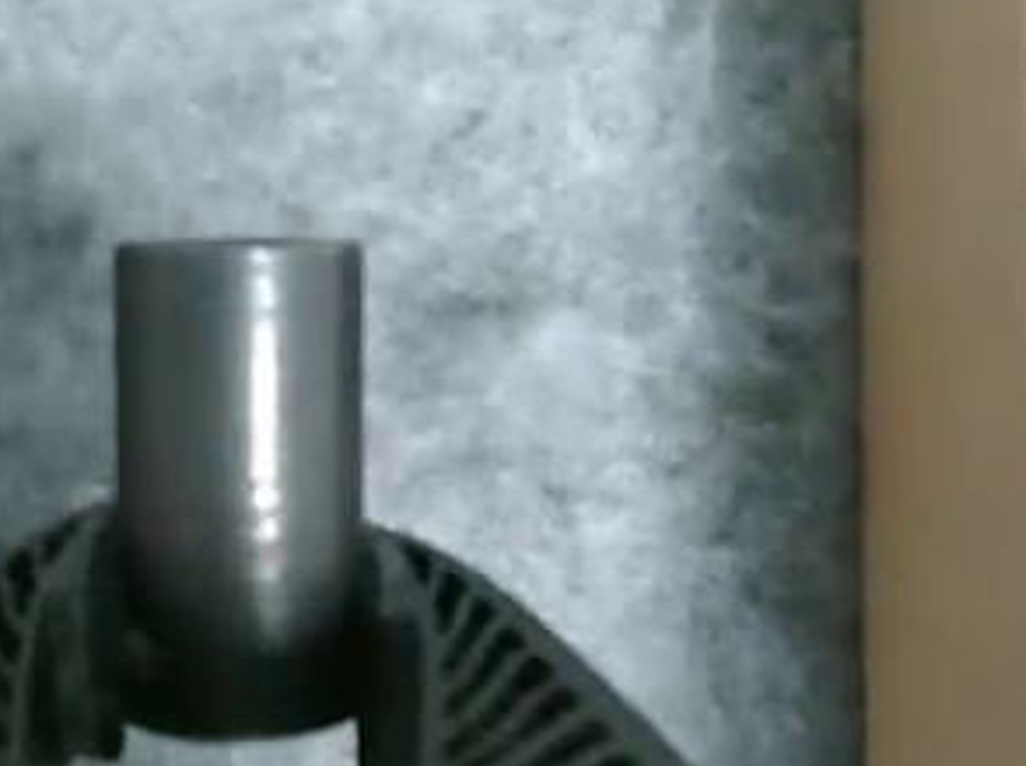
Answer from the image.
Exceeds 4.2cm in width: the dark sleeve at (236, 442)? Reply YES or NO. NO
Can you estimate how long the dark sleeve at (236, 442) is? Approx. 3.7cm
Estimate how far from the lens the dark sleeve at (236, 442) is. Approx. 11.6cm
